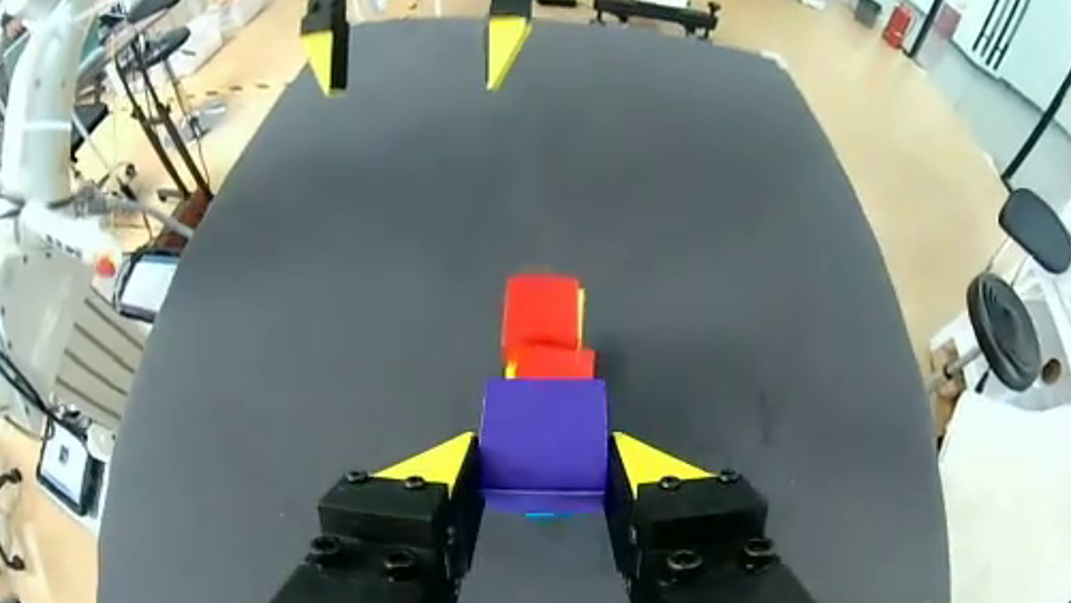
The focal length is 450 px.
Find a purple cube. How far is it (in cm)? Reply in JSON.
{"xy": [541, 435], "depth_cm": 9.7}
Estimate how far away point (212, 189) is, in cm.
136.4
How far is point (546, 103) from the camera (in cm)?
45.4
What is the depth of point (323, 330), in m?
0.292
